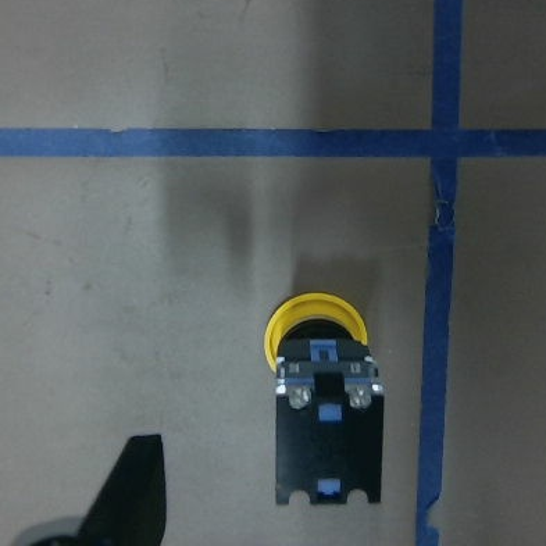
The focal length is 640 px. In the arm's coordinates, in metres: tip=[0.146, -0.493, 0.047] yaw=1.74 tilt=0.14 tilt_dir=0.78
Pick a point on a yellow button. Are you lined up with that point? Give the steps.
Yellow button: at (329, 414)
Going straight down, the gripper lands at: (353, 446)
Offset right in the picture ≈ -0.007 m
Offset up in the picture ≈ 0.009 m
Picture right, in the arm's axes = (cos(yaw), sin(yaw)) = (cos(1.74), sin(1.74)) = (-0.168, 0.986)
Picture up, in the arm's axes = (-sin(yaw), cos(yaw)) = (-0.986, -0.168)
Move = offset right × picture right + offset up × picture up = -0.007 × (-0.168, 0.986) + 0.009 × (-0.986, -0.168) = (-0.008, -0.008) m
New position = tip + move = (0.146, -0.493) + (-0.008, -0.008) = (0.138, -0.501) m
Length of the move = √((-0.008)² + (-0.008)²) = 0.011 m
Lined up (within 0.02 m)? 0.011 < 0.02, so yes
